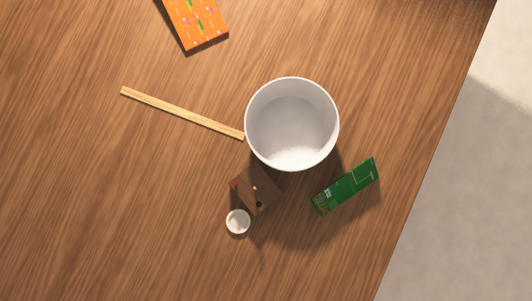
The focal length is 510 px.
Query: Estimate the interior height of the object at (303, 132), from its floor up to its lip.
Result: Roughly 0.109 m
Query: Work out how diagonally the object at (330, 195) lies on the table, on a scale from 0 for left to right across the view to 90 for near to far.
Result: Roughly 34°
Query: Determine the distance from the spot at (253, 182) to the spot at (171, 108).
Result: Roughly 0.244 m
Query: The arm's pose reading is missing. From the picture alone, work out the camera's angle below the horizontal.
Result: Roughly 84°
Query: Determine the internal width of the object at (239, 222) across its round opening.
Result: Roughly 0.042 m
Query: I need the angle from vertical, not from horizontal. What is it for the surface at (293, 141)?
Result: Roughly 90°
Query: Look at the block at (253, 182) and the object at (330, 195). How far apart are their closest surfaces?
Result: Roughly 0.057 m
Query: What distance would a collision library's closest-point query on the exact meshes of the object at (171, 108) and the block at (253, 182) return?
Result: Roughly 0.055 m
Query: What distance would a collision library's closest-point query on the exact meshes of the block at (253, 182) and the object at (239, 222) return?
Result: Roughly 0.009 m
